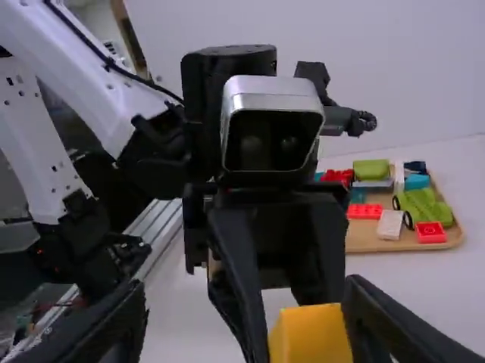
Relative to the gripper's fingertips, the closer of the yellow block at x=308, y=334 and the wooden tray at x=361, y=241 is the yellow block.
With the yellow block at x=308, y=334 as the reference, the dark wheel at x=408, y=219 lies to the right in the picture.
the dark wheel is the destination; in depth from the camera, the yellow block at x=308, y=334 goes farther
